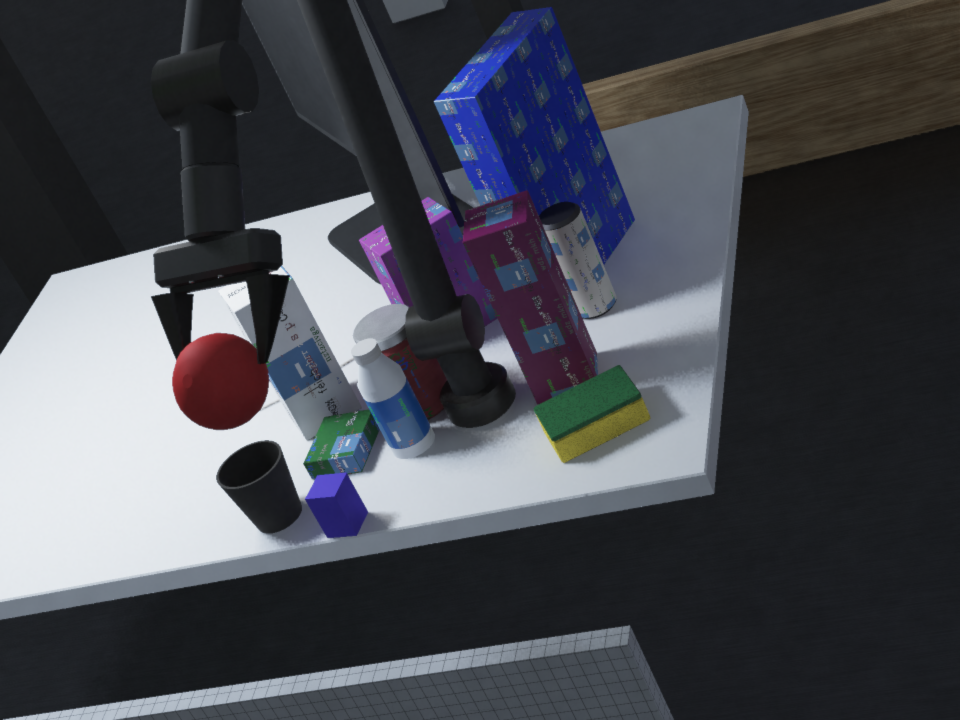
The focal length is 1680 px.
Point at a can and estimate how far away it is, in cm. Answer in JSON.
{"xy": [578, 259], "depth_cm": 189.5}
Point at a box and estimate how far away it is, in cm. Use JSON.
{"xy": [529, 295], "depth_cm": 176.6}
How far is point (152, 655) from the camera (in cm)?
277.9
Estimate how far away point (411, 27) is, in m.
4.600
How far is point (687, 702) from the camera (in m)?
2.247
